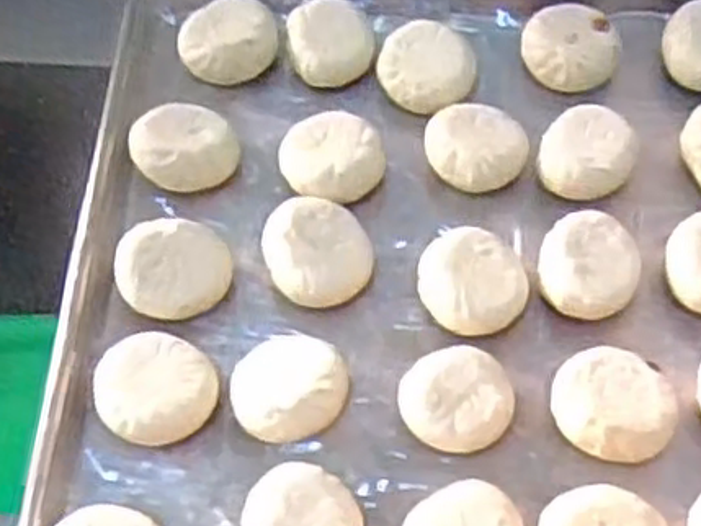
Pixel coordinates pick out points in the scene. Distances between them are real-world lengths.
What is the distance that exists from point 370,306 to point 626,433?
161 millimetres

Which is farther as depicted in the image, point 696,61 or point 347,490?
point 696,61

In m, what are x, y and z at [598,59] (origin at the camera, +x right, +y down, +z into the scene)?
(0.146, -0.120, 0.596)

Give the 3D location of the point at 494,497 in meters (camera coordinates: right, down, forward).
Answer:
(0.067, 0.110, 0.474)

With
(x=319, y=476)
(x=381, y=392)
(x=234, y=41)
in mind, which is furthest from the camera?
(x=234, y=41)

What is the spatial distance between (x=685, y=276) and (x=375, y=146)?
0.185 metres

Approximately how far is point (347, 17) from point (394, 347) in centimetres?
20.2

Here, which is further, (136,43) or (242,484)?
(136,43)

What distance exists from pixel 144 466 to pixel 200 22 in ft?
0.882

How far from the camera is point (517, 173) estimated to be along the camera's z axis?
0.576m

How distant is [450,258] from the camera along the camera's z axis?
0.531 m

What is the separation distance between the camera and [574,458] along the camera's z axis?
1.659 feet

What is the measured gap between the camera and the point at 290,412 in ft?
1.627

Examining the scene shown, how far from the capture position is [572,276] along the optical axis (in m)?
0.524

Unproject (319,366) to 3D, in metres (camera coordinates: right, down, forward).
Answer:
(-0.015, 0.051, 0.509)

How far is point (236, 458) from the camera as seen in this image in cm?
51.6

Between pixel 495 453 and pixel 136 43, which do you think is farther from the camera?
pixel 136 43

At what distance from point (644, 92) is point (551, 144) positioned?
3.55 inches

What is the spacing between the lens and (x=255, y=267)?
0.571 m

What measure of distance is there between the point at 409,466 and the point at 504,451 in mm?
49

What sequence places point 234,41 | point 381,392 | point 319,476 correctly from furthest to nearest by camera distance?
point 234,41, point 381,392, point 319,476

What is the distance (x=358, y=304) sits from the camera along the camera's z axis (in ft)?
1.862

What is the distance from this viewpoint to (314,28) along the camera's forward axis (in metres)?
0.613
